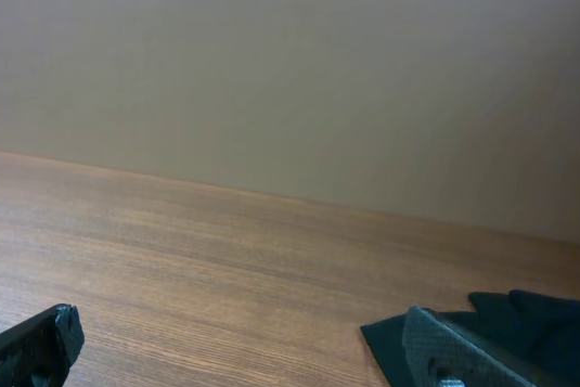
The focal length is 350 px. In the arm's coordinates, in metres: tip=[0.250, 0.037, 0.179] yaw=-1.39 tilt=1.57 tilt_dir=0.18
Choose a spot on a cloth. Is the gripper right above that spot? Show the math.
Cloth: at (536, 324)
Going straight down, the gripper lands: below the image
Offset right in the image ≈ 0.322 m
Offset up in the image ≈ 0.204 m
Image right, in the arm's axes = (cos(yaw), sin(yaw)) = (cos(-1.39), sin(-1.39)) = (0.180, -0.984)
Image up, in the arm's axes = (-sin(yaw), cos(yaw)) = (0.984, 0.180)
Move = offset right × image right + offset up × image up = 0.322 × (0.180, -0.984) + 0.204 × (0.984, 0.180) = (0.259, -0.280) m
Target = tip + move = (0.250, 0.037) + (0.259, -0.280) = (0.509, -0.243) m
Length of the move = √(0.259² + (-0.280)²) = 0.381 m
Lined up (within 0.02 m)? 0.381 ≥ 0.02, so no
